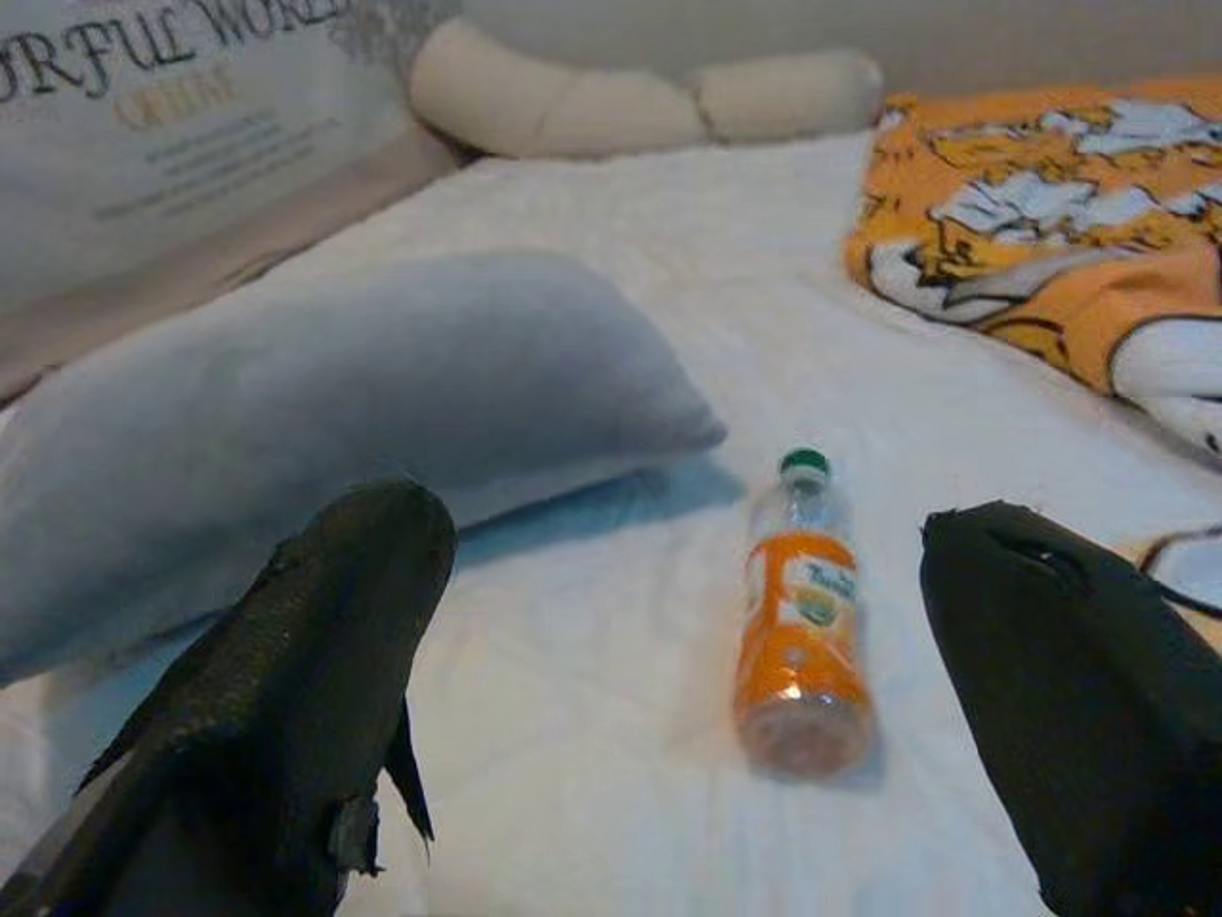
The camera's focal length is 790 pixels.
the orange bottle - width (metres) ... 0.047
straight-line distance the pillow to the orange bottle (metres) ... 0.970
